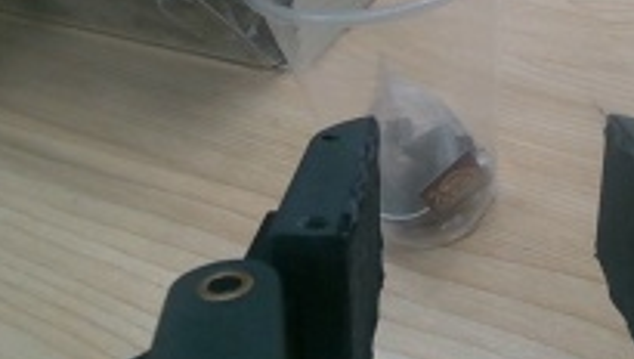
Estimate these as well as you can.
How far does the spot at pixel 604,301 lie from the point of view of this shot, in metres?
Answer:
0.185 metres, roughly.
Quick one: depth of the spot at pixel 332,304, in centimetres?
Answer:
Roughly 7.7 centimetres from the viewpoint.
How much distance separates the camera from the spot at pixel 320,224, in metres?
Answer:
I'd say 0.078 metres.
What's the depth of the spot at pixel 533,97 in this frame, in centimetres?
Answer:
25.2 centimetres.
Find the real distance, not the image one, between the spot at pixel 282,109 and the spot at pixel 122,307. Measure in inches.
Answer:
4.0 inches
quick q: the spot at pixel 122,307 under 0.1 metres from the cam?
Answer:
no
